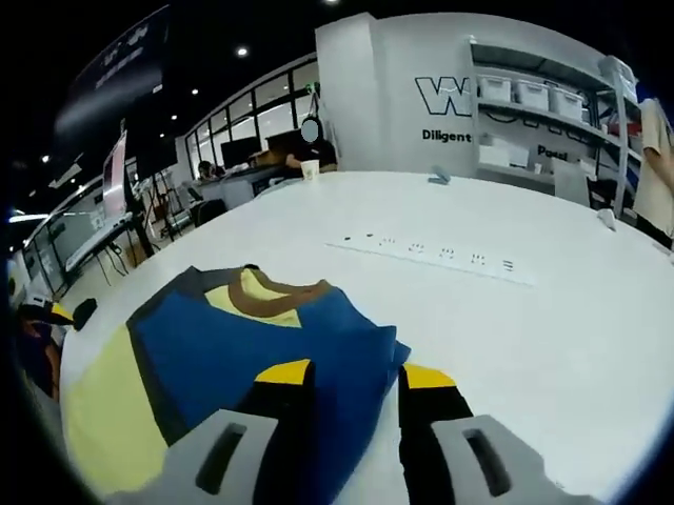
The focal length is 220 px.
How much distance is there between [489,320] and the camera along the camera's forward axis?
0.170 m

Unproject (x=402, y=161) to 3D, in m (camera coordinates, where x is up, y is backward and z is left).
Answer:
(1.151, -2.276, -0.604)

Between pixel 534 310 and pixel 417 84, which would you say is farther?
pixel 417 84

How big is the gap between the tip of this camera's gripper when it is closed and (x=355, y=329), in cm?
5.0

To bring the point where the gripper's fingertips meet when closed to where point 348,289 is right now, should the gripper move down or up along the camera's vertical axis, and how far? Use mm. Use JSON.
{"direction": "up", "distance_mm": 27}

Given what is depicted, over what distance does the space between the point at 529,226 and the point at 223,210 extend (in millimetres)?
2625

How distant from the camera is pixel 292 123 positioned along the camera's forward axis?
121.15 inches

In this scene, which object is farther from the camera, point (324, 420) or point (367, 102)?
point (367, 102)

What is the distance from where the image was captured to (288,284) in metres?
0.252

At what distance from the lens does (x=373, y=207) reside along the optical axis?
45.5 cm

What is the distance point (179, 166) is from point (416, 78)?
584.8 centimetres

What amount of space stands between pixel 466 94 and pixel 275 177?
7.031 ft

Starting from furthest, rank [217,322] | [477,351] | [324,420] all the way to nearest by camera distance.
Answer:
1. [217,322]
2. [477,351]
3. [324,420]

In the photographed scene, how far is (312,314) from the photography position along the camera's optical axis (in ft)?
0.635

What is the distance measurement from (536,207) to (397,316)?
524 mm

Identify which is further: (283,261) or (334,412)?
(283,261)

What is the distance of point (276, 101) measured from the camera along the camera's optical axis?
2.963 meters

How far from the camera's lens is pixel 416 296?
0.702ft

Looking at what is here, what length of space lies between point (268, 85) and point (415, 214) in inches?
166.74

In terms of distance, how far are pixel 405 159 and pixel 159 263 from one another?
2.455 metres

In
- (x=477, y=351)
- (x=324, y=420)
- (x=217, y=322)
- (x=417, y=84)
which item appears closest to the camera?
(x=324, y=420)

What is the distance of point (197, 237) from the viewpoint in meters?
0.466

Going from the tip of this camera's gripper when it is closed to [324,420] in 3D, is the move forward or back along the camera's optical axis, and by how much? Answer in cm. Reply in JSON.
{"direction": "back", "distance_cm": 2.0}

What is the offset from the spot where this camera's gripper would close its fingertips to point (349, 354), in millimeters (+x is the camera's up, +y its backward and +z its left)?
(-10, -24, 11)

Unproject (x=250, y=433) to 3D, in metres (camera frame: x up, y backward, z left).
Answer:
(-0.049, -0.046, 0.029)

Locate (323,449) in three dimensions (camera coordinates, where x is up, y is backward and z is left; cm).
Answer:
(-10.2, -9.0, 1.4)

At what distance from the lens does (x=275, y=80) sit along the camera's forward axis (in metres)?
2.733
